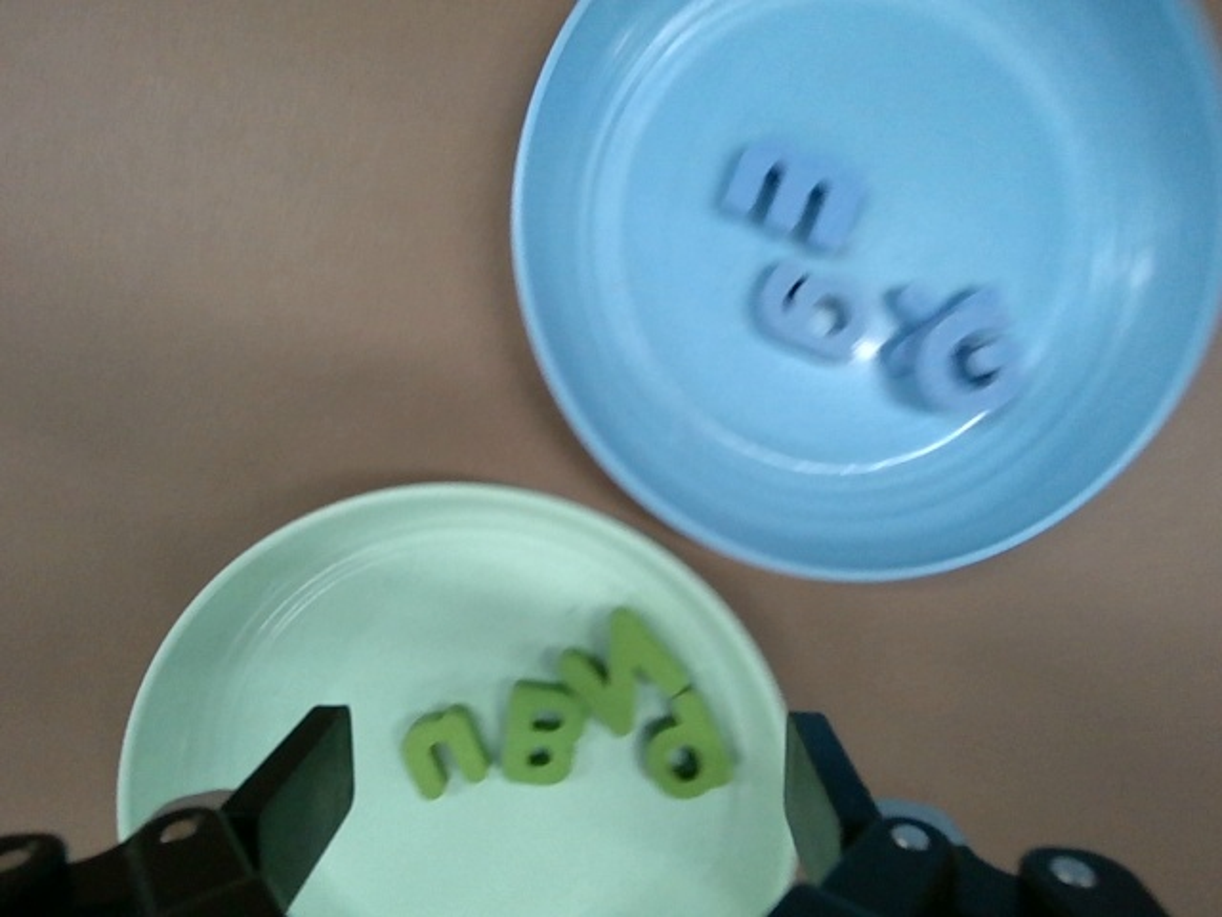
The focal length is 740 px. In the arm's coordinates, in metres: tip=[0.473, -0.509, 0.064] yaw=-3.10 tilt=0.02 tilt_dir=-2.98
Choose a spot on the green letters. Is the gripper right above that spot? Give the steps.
Green letters: at (571, 723)
Spot straight below the gripper: (578, 651)
Gap right in the picture ≈ -0.003 m
Gap up in the picture ≈ -0.022 m
Picture right, in the arm's axes = (cos(yaw), sin(yaw)) = (cos(-3.10), sin(-3.10)) = (-0.999, -0.042)
Picture up, in the arm's axes = (-sin(yaw), cos(yaw)) = (0.042, -0.999)
Move = gap right × picture right + gap up × picture up = -0.003 × (-0.999, -0.042) + (-0.022) × (0.042, -0.999) = (0.002, 0.022) m
Goal = tip + move = (0.473, -0.509) + (0.002, 0.022) = (0.475, -0.487) m
Distance to move = √(0.002² + 0.022²) = 0.022 m
Lined up (within 0.02 m)? 0.022 ≥ 0.02, so no
